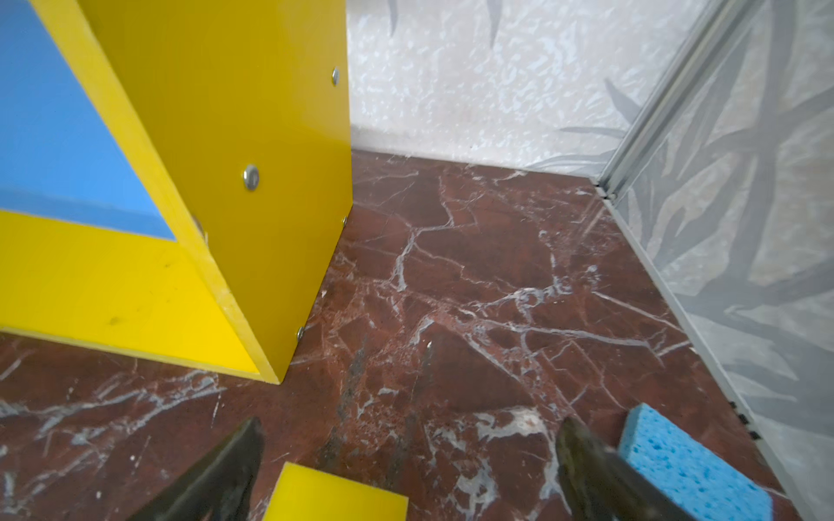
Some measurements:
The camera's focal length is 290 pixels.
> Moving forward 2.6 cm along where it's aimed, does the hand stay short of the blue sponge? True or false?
true
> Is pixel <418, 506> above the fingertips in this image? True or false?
False.
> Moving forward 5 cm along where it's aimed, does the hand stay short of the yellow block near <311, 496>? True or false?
false
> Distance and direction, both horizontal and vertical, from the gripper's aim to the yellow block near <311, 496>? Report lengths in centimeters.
The move is 4.9 cm left and 8.4 cm down.
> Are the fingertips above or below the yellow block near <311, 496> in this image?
The fingertips appear above the yellow block near <311, 496> in the image.
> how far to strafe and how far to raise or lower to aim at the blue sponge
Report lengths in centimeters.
18.3 cm right and 10.9 cm down should do it.
